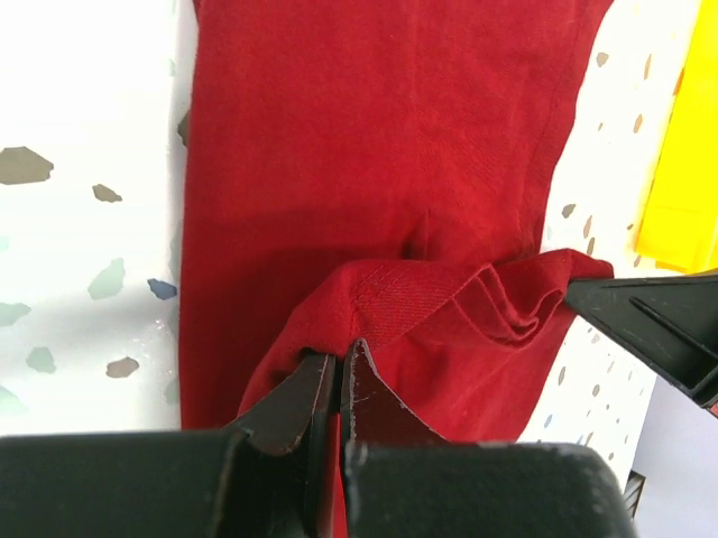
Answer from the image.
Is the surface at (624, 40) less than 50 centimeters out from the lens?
yes
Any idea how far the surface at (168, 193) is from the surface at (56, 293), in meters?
0.048 meters
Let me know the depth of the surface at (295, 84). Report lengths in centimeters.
15.9 centimeters
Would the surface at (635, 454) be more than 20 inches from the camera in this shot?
yes
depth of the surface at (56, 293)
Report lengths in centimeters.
13.9 centimeters
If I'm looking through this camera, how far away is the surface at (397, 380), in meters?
0.217 meters
